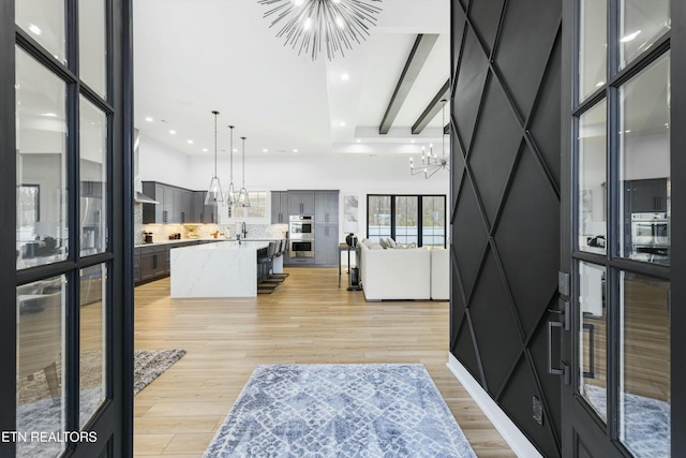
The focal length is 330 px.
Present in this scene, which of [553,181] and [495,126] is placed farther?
[495,126]

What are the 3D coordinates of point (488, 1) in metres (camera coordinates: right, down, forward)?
(0.98, -1.53, 2.25)

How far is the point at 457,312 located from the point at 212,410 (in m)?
2.00

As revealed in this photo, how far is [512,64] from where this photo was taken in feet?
6.27

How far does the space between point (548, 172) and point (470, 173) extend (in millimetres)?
986

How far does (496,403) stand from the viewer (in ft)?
6.88

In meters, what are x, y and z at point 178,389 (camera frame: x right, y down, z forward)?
(-1.25, 1.22, 2.54)

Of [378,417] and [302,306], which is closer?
[378,417]

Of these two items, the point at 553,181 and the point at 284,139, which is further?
the point at 284,139

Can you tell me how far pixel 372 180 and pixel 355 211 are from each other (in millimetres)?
1028

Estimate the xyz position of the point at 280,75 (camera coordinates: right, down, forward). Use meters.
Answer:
(-0.79, -1.92, 4.20)

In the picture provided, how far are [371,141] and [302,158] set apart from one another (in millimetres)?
2217

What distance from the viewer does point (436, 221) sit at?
10.0 m

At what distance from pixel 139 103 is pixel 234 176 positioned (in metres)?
4.22

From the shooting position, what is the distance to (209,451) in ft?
6.08

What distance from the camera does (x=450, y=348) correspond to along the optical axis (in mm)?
2922

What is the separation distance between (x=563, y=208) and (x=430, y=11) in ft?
8.96

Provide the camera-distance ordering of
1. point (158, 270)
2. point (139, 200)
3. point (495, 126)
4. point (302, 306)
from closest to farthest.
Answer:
1. point (495, 126)
2. point (302, 306)
3. point (139, 200)
4. point (158, 270)

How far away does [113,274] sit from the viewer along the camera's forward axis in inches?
41.0

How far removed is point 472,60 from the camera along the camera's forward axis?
2.50 meters

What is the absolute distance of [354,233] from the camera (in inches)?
378

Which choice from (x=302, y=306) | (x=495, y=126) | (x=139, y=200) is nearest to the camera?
(x=495, y=126)

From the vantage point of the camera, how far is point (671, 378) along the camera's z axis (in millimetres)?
714
